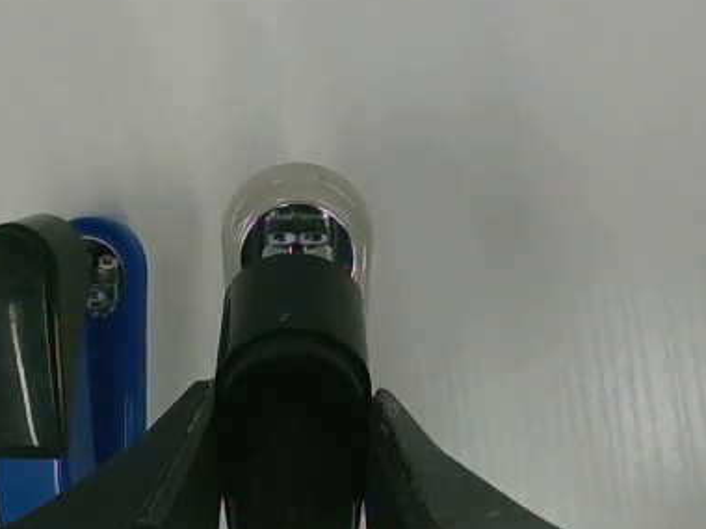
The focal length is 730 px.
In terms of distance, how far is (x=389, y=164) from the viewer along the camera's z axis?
24.0 centimetres

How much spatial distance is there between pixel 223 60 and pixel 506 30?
9.2 cm

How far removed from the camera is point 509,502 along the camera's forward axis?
0.089 metres

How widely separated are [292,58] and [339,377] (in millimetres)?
152

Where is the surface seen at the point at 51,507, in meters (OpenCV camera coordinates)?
(-0.036, 0.029, 0.082)

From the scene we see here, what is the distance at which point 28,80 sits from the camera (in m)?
0.248

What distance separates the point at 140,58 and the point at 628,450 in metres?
0.204

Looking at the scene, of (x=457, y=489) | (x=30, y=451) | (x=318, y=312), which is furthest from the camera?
(x=30, y=451)

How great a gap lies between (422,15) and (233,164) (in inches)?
3.07

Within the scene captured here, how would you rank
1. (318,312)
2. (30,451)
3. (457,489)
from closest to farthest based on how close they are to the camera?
(457,489) → (318,312) → (30,451)

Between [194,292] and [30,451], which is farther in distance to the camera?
[194,292]

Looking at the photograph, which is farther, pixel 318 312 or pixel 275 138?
pixel 275 138

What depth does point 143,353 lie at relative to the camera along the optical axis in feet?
0.774

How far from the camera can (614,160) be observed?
0.778 feet

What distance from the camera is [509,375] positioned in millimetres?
233

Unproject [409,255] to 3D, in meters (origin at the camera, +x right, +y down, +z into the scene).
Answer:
(0.018, -0.003, 0.237)

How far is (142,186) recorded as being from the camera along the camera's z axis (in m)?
0.243

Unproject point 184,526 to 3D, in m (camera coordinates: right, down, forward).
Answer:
(-0.023, 0.036, 0.096)

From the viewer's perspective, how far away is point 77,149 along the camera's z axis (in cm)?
24.5

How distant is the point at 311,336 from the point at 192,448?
27 millimetres

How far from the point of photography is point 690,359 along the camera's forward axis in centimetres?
23.1

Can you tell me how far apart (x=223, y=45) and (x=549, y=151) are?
0.112 meters

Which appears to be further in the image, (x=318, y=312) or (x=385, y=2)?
(x=385, y=2)
